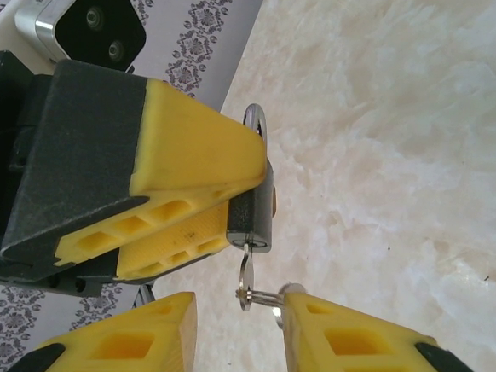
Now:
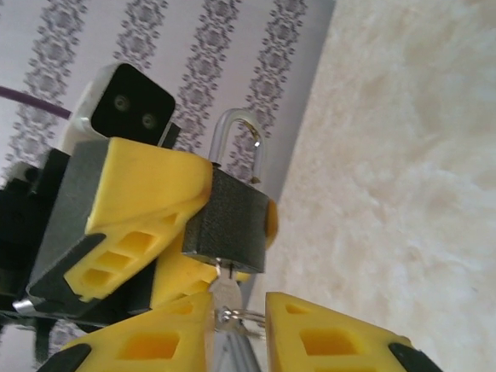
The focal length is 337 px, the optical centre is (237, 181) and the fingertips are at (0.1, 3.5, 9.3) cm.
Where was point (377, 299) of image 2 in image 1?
[295, 261]
